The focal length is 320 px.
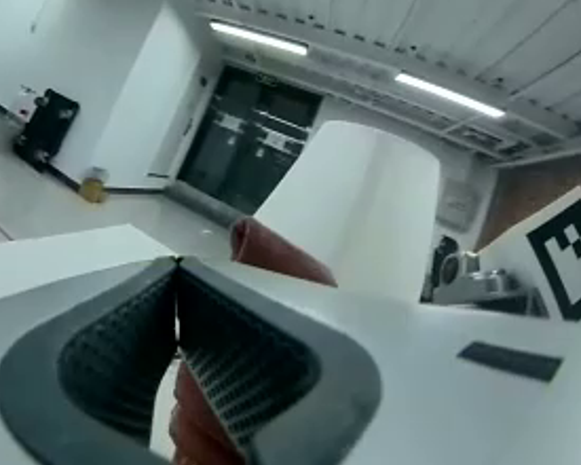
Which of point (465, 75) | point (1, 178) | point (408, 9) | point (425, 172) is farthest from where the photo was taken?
point (465, 75)

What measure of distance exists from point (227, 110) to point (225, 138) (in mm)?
394

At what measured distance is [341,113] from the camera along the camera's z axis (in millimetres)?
4236

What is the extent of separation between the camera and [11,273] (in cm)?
37.8

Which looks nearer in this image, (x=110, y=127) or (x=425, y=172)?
(x=425, y=172)

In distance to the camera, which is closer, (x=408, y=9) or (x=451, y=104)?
(x=408, y=9)

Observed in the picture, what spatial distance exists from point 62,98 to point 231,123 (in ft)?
7.64

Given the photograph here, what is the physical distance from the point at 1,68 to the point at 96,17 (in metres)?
1.45

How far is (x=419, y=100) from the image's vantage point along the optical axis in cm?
374.7

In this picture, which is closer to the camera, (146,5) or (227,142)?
(146,5)

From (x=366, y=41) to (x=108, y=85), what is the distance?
270.9 cm

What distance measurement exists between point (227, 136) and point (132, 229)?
145.56 inches

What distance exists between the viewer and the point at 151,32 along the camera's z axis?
243.8 centimetres

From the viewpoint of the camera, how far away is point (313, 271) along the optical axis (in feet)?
0.67

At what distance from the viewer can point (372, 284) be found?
0.993 feet

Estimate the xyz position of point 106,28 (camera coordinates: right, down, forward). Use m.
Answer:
(-1.764, -1.985, 2.372)

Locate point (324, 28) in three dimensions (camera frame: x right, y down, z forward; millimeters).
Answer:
(486, -2045, 3005)

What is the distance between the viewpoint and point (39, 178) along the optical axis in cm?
235.9

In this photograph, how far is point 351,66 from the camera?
143.47 inches

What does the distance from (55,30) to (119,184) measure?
1.96m

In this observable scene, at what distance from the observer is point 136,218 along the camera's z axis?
9.817 feet

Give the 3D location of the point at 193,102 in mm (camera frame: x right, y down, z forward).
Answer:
(-1224, -1678, 3867)

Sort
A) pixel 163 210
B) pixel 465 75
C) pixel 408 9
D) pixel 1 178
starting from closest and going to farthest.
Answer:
pixel 1 178 → pixel 408 9 → pixel 465 75 → pixel 163 210
